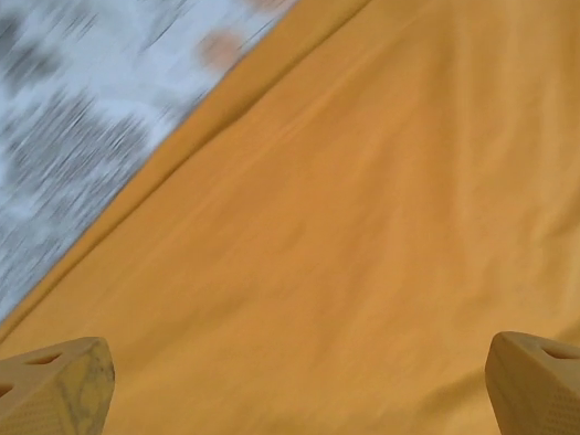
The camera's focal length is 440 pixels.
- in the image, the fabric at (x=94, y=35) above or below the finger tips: Above.
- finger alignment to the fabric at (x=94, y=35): Left: 3.2in; up: 2.2in.
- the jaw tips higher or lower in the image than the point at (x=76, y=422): Higher.
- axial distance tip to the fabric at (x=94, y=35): 4.5in.
